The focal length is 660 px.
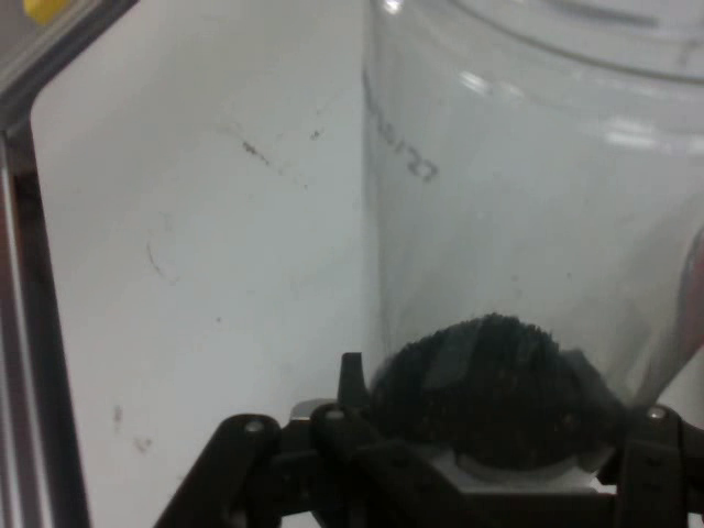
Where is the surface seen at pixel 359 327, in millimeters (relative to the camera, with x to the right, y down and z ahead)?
(4, 39, 403)

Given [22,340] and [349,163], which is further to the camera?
[22,340]

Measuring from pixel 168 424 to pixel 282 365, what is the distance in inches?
3.76

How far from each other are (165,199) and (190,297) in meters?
0.100

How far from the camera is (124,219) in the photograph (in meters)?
0.557

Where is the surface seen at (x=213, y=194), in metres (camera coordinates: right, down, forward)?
(-0.107, -0.054, 0.513)

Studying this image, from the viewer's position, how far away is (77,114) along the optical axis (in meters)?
0.652

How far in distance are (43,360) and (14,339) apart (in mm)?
34

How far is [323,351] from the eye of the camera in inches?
16.10

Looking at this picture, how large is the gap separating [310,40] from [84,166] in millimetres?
248

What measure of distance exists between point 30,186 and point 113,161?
32.1 cm

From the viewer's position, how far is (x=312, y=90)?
19.65 inches

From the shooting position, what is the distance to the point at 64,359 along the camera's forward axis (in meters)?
0.536

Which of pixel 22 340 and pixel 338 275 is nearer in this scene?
pixel 338 275

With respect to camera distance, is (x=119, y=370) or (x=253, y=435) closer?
(x=253, y=435)

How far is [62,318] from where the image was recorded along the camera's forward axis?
1.819 ft

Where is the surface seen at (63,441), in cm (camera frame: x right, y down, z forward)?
(-25.4, 15.7, 59.1)

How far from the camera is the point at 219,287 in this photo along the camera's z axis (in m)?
0.474

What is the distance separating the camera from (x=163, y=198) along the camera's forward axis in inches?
21.36

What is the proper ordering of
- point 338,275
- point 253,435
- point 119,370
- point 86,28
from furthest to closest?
1. point 86,28
2. point 119,370
3. point 338,275
4. point 253,435

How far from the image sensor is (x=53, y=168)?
2.097 ft

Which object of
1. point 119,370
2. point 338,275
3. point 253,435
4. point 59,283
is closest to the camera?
point 253,435

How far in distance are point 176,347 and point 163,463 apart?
80mm
